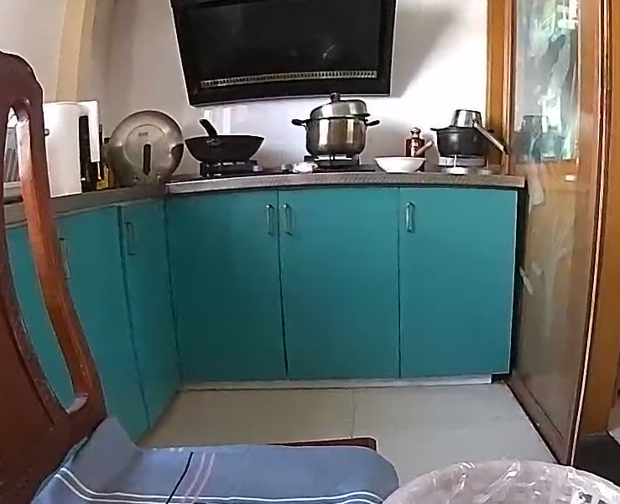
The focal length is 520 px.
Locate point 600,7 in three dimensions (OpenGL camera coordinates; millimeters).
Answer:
(650, 645, -1031)

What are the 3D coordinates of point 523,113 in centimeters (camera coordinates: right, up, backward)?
(74.4, 53.4, -174.2)

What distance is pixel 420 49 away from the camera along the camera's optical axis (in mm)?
2188

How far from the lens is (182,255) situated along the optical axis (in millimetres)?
1860

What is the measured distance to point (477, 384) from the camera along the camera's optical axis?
1832 millimetres

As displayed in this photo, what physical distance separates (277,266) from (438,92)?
1.07 m

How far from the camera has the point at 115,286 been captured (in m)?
1.44

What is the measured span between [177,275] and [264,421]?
0.62 meters

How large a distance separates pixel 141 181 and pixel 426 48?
1331mm

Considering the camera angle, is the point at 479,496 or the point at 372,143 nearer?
the point at 479,496

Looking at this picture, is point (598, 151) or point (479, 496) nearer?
point (479, 496)

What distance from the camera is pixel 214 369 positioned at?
6.293 ft

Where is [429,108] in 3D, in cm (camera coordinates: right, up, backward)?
(49.6, 64.9, -220.7)

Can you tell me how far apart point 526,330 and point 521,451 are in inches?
18.80

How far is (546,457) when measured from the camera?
50.36 inches

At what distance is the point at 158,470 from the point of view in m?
0.63

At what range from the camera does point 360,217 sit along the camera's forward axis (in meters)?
1.78

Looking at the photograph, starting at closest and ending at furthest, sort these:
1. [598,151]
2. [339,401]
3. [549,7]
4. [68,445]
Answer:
[68,445], [598,151], [549,7], [339,401]

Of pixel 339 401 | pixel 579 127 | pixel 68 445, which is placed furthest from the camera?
pixel 339 401

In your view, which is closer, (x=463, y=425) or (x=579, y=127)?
(x=579, y=127)

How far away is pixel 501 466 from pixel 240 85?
2.03 metres

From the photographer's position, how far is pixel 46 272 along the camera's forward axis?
64.6cm

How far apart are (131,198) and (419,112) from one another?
129.1 cm
